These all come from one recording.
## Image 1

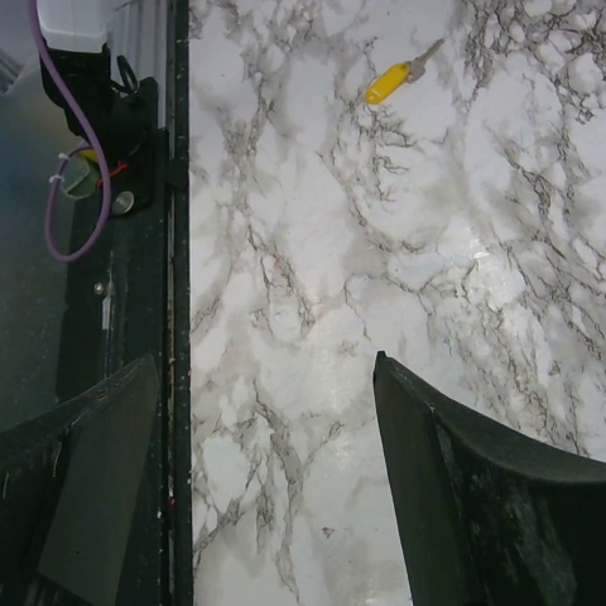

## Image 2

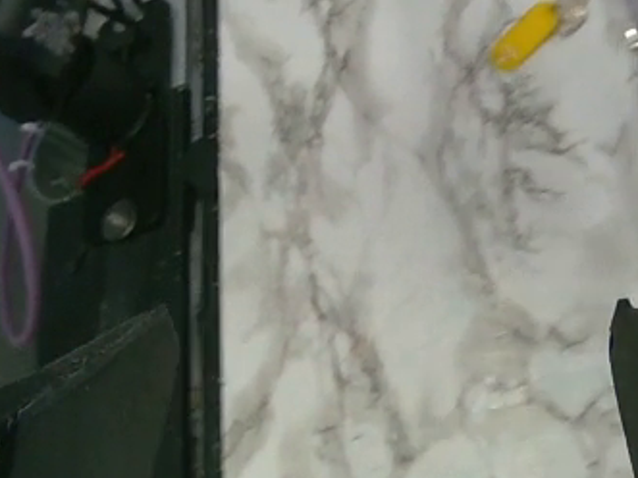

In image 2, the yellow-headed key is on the right.
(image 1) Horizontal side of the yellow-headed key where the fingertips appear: left
